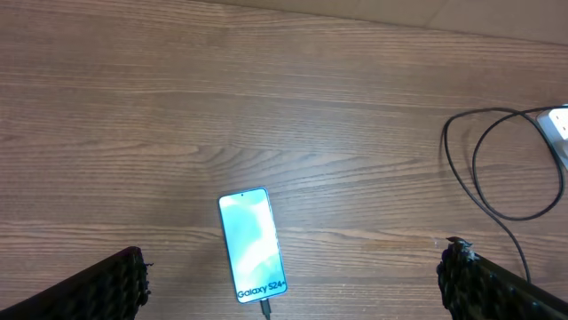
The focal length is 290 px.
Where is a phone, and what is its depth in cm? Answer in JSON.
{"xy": [247, 220], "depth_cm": 43.2}
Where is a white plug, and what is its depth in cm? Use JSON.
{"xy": [553, 118], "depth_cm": 51.7}
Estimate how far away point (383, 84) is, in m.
0.514
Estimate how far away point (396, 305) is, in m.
0.449
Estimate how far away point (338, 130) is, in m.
0.487
